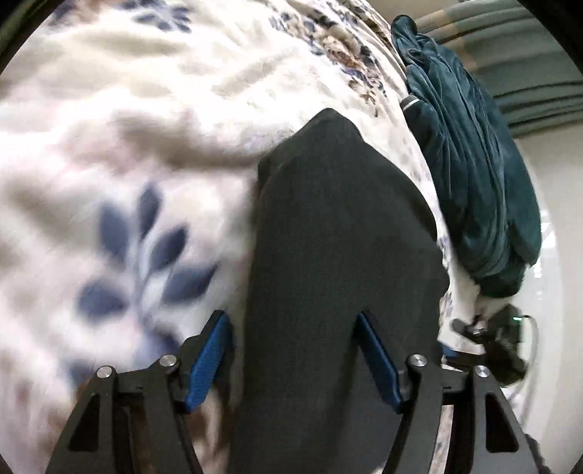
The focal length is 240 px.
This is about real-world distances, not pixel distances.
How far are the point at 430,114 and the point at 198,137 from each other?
1.459 feet

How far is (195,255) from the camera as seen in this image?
9.9 centimetres

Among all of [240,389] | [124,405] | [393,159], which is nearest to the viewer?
[124,405]

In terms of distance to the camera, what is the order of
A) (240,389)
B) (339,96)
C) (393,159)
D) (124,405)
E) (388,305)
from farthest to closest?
(393,159) > (339,96) > (388,305) > (240,389) > (124,405)

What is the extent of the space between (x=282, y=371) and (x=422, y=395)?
58 mm

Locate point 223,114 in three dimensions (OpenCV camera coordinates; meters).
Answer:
(-0.039, -0.071, 0.119)

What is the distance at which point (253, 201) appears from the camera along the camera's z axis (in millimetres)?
126

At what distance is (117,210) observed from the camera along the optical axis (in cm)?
7.6

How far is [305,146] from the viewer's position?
0.12 meters

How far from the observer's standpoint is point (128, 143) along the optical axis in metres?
0.08

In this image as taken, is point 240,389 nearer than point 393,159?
Yes

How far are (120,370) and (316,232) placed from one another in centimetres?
11.0

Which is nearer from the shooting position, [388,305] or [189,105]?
[189,105]

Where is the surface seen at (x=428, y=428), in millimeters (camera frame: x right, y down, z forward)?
(38, 50, 38)

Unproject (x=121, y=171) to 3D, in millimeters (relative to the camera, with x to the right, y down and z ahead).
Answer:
(-72, -30, 78)

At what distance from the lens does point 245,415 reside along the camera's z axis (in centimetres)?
8.2

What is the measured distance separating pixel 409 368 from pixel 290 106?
0.18m

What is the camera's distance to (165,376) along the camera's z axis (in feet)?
0.20

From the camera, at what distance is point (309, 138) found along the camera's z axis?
130 mm

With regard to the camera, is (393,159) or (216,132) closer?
(216,132)

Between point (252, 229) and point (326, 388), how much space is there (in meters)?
0.09

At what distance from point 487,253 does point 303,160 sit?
1.697 ft

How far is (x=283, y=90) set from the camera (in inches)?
6.49
